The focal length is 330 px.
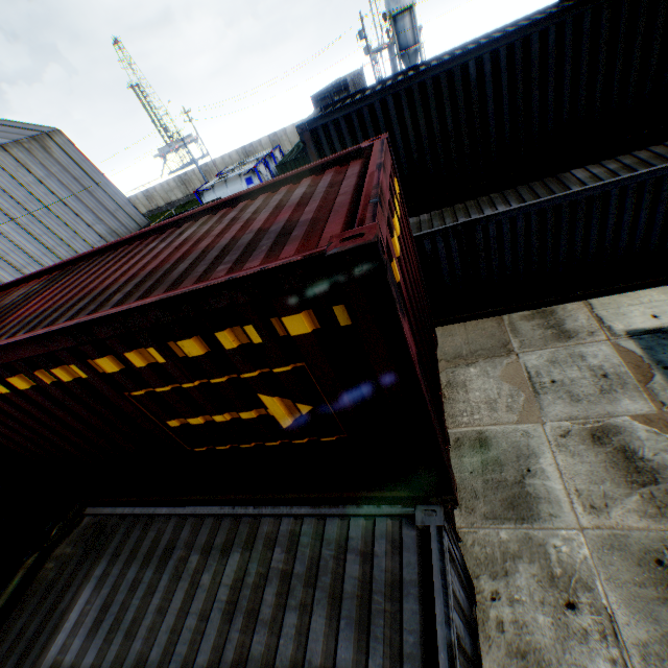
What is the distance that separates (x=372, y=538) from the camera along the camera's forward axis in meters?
3.59

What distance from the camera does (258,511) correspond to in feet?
13.7

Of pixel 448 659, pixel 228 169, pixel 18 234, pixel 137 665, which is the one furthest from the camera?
pixel 228 169

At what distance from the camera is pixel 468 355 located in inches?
344

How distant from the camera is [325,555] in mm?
3611

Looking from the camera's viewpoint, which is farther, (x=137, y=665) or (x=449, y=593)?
(x=137, y=665)

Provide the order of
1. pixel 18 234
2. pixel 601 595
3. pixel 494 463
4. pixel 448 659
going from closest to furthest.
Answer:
1. pixel 448 659
2. pixel 601 595
3. pixel 494 463
4. pixel 18 234

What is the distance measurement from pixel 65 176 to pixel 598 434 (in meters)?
38.3

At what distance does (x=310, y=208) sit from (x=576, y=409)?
6.84 meters

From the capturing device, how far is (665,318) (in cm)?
748

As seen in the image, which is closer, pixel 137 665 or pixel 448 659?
pixel 448 659

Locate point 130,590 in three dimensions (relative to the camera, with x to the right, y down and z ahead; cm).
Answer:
(-252, 318, 414)

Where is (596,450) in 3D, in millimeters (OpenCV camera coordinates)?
(4740, 2102, 6031)

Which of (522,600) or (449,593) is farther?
(522,600)

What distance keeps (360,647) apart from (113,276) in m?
4.43

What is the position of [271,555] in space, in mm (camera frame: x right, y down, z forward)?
(-713, 2547, 3836)

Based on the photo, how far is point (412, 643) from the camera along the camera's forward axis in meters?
2.84

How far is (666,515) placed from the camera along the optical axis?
505 cm

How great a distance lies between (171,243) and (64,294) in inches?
54.3

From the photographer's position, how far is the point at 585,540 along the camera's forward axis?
517 centimetres

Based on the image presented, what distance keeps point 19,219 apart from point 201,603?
31.7 meters

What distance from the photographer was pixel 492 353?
8.50 m

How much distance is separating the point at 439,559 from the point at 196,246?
386cm
